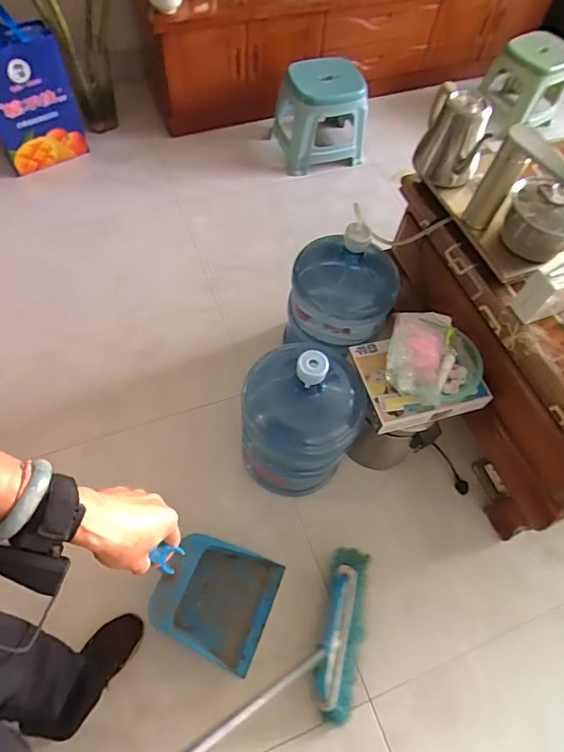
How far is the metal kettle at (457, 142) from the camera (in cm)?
97.8
